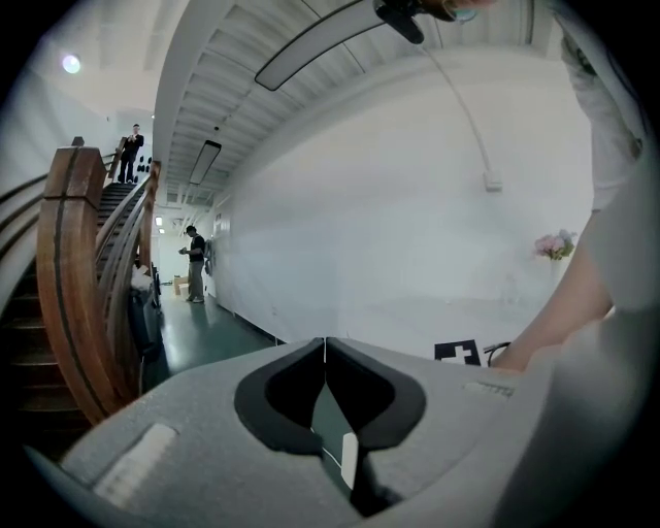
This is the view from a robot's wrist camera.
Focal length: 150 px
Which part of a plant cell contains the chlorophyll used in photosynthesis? The chloroplasts contain the chlorophyll.
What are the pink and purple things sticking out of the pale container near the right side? They are flowers in a vase.
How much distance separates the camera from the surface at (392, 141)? Around 81.5 cm.
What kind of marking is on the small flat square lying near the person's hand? A blocky black-and-white pattern
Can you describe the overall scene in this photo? A wide fisheye view shows a bright indoor space with a large white wall, a wooden staircase on the left and a passage leading into the background. One person stands up on the stairs, another stands farther down the passage, and someone's arm reaches in from the right. Dark gripper jaws are in the foreground above a pale surface.
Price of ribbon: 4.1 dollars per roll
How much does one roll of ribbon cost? One roll of ribbon costs 4.1 dollars.
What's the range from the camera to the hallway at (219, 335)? Looks like 166.7 cm.
